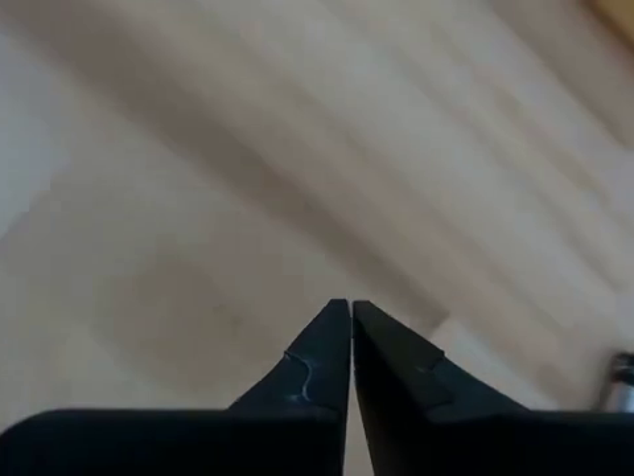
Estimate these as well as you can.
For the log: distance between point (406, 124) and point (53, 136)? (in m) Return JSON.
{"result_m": 0.13}

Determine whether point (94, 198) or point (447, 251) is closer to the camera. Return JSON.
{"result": "point (94, 198)"}

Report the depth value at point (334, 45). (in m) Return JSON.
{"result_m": 0.17}

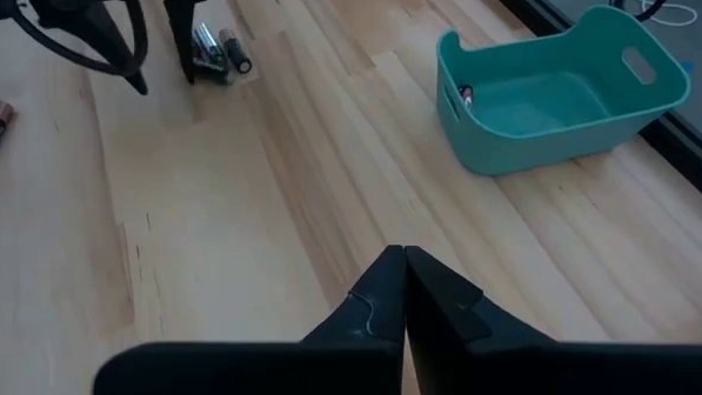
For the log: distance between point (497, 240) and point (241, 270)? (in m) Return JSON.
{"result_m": 0.17}

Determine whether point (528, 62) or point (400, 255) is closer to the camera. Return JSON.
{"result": "point (400, 255)"}

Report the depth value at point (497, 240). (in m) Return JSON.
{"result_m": 0.25}

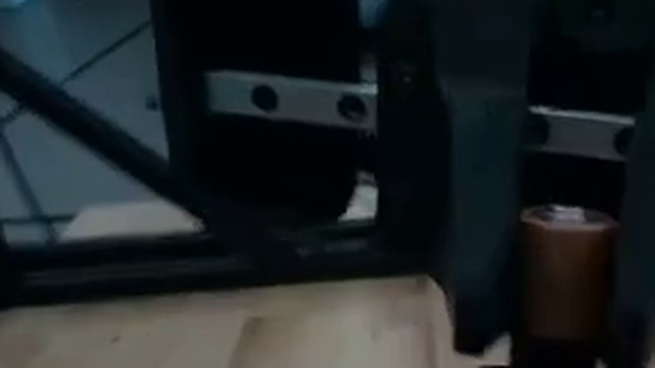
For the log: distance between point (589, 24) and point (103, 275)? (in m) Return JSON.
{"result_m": 0.54}

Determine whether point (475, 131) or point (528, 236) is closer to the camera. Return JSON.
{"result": "point (528, 236)"}

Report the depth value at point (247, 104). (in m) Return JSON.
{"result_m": 0.17}

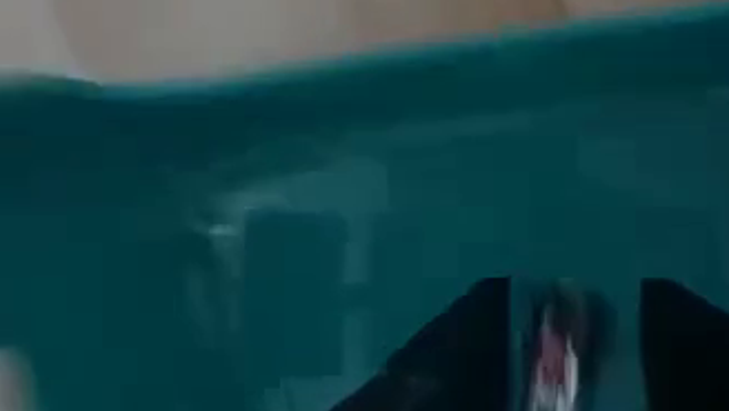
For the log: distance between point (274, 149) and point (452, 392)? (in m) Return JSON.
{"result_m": 0.08}

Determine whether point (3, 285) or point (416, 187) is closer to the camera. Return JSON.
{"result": "point (3, 285)"}

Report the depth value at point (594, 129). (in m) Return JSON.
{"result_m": 0.13}

